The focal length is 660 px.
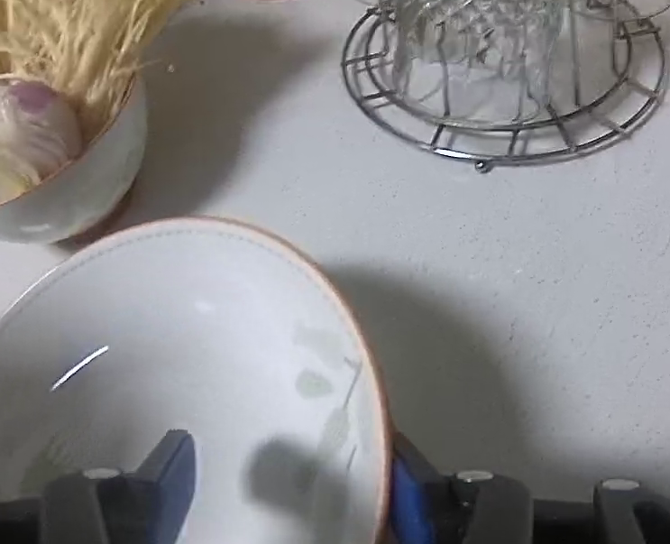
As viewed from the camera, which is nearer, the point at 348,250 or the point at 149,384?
the point at 149,384

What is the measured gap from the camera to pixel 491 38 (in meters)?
0.237

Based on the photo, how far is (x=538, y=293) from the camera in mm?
251

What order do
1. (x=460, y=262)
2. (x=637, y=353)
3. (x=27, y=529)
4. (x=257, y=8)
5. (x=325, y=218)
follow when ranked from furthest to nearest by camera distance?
(x=257, y=8) > (x=325, y=218) > (x=460, y=262) > (x=637, y=353) > (x=27, y=529)

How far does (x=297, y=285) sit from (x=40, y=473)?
0.105m

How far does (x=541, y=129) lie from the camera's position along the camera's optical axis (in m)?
0.295

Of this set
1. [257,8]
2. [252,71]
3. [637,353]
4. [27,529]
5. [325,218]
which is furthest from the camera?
[257,8]

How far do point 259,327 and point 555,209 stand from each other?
14.8 centimetres

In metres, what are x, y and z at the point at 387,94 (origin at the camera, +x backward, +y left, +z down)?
(-0.324, -0.027, -0.089)

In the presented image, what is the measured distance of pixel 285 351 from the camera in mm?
183

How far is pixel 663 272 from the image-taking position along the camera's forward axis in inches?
9.54

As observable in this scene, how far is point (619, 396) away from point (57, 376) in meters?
0.193

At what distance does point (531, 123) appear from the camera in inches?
11.24

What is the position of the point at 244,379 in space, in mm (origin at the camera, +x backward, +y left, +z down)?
(-192, 26, 31)

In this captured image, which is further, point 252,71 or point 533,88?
point 252,71

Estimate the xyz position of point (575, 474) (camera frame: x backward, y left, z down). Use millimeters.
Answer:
(-207, -82, 68)

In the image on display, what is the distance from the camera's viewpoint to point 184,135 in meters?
0.354

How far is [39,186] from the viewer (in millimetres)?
254

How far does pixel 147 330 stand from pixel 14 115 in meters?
0.110

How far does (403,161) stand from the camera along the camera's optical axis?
30.5cm

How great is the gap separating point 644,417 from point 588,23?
0.198 meters

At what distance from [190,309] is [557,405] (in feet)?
0.426

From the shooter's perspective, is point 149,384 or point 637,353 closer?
point 149,384
